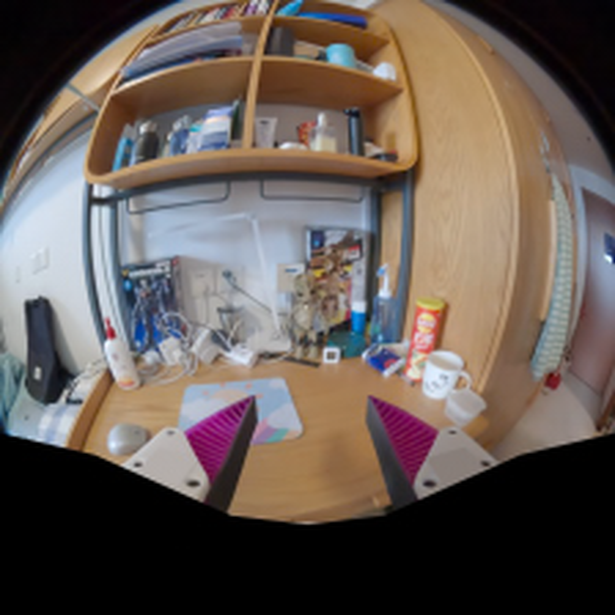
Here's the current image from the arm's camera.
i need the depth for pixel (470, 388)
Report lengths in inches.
Approximately 18.6 in.
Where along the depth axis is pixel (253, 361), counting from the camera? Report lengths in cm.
The camera is 68.2 cm from pixel (253, 361).
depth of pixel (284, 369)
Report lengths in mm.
About 659 mm from the camera.
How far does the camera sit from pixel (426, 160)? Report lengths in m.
0.528 m.
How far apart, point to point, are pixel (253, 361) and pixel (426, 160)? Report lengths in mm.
778 mm
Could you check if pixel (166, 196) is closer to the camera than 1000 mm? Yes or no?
Yes
